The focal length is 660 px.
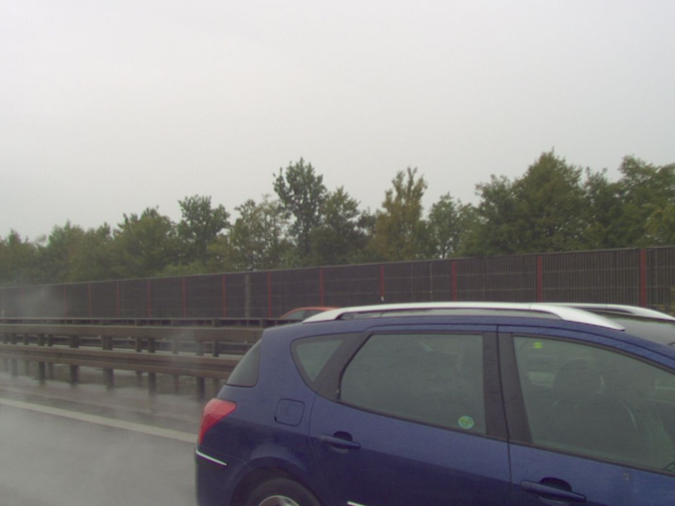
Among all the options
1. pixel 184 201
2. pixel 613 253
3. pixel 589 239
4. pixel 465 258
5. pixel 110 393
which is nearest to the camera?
pixel 110 393

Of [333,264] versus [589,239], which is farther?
[333,264]

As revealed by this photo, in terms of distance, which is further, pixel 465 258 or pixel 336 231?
pixel 336 231

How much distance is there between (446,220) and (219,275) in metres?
15.1

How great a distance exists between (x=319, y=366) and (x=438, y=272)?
27258 mm

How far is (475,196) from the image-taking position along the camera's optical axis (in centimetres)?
3115

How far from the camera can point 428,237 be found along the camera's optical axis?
3592 centimetres

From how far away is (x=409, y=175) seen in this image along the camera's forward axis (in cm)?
3780

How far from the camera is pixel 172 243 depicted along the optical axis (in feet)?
157

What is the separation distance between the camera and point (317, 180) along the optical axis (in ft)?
144

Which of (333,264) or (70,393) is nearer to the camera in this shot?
(70,393)

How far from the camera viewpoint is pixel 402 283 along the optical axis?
32358 millimetres

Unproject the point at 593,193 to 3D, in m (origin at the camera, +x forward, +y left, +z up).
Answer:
(30.89, -11.66, 2.63)

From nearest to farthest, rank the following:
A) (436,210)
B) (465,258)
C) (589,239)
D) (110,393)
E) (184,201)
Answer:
(110,393), (589,239), (465,258), (436,210), (184,201)

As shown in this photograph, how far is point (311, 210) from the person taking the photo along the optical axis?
139 feet

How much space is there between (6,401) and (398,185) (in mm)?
28863

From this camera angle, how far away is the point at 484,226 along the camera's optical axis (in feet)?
103

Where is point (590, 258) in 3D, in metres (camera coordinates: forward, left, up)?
(27.00, -10.14, -0.25)

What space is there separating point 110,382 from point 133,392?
91cm

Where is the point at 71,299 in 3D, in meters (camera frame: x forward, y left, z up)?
(52.58, 21.75, -3.71)

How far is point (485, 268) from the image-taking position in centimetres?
2970

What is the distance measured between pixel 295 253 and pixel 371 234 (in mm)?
4884

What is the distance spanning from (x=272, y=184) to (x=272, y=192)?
0.60 m
